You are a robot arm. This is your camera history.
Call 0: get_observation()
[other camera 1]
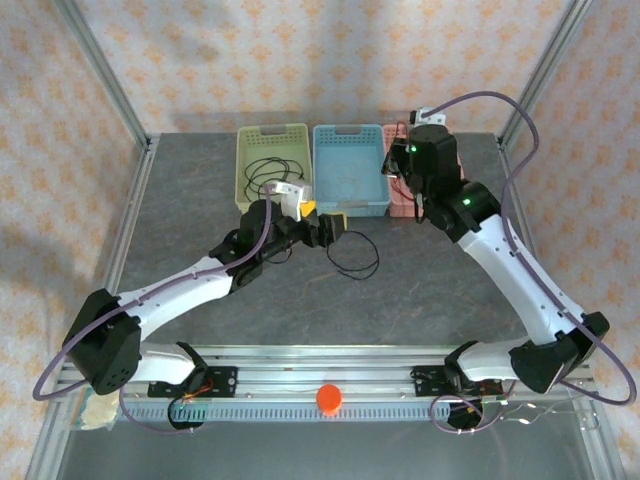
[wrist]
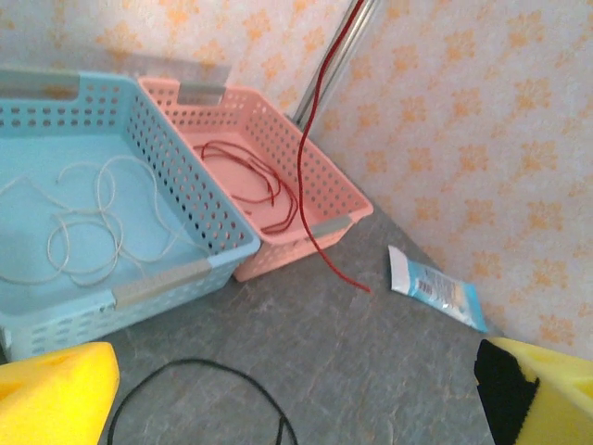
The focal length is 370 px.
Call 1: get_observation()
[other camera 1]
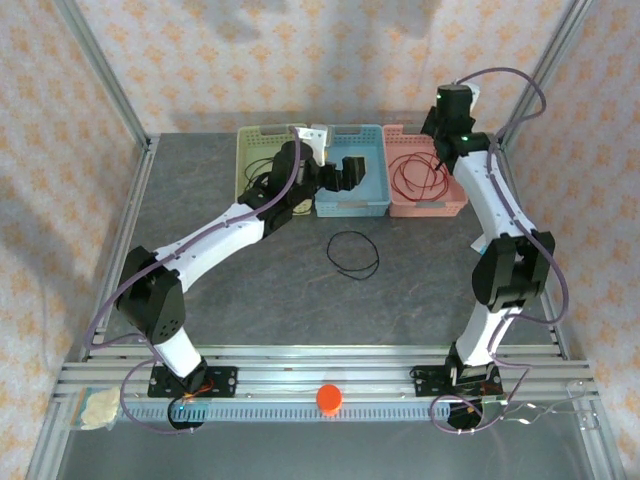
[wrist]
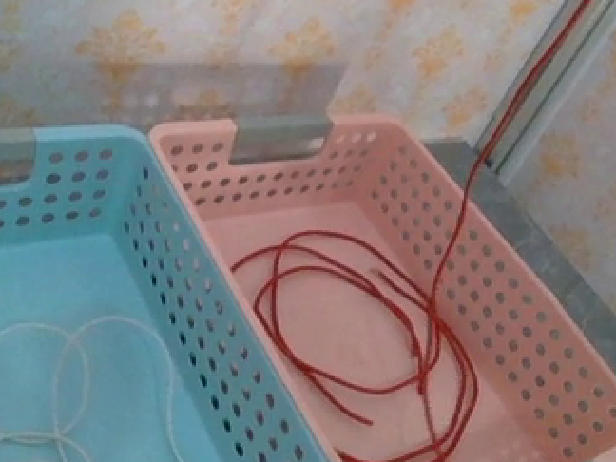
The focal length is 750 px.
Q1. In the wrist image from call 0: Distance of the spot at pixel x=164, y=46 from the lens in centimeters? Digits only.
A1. 52.1

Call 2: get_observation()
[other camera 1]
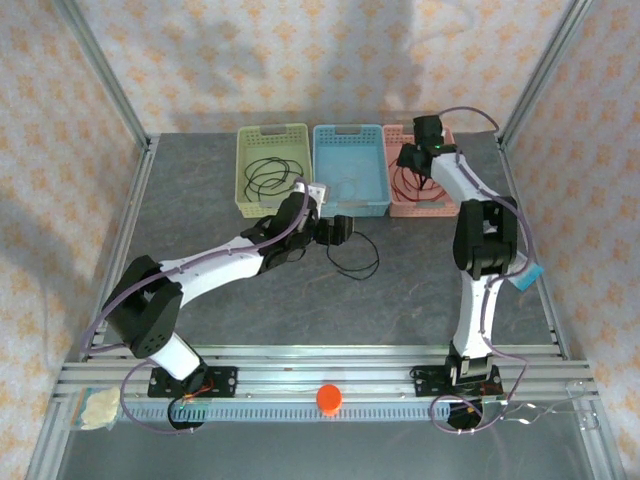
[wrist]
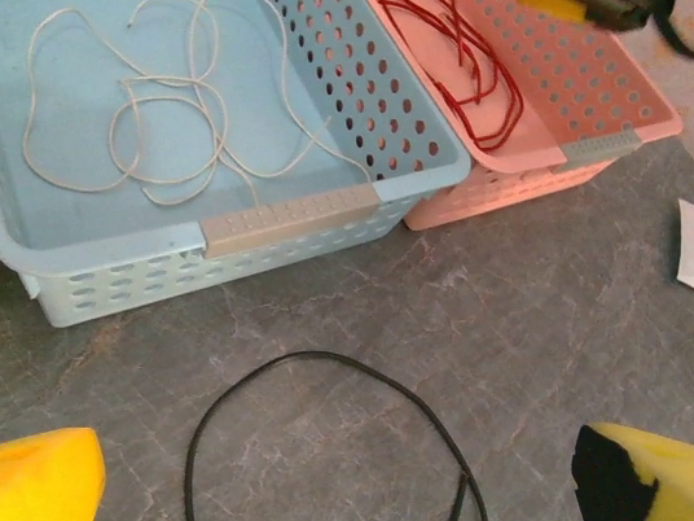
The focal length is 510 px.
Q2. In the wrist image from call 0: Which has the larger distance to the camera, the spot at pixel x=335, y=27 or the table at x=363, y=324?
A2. spot at pixel x=335, y=27

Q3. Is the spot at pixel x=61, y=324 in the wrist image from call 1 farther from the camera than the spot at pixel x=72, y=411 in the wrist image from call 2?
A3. yes

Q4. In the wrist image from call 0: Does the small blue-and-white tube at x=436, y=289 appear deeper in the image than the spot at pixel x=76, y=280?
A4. yes

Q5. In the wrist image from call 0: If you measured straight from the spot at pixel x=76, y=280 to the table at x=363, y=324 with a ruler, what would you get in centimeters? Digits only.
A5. 31.9

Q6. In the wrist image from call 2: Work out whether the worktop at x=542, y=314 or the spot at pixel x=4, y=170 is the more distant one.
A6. worktop at x=542, y=314

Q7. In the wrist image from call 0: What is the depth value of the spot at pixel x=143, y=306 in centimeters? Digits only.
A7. 30.3

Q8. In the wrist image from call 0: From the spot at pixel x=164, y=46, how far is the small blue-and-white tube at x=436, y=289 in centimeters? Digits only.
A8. 53.9

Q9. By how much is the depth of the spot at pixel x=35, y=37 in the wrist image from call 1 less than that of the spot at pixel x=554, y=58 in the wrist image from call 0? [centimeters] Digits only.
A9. 7.3

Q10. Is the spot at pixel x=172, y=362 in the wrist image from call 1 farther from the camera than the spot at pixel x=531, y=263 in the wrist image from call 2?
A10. yes

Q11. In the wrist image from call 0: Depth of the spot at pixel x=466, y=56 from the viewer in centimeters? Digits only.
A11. 59.8

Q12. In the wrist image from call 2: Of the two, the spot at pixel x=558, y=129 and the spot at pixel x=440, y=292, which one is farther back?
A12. spot at pixel x=558, y=129

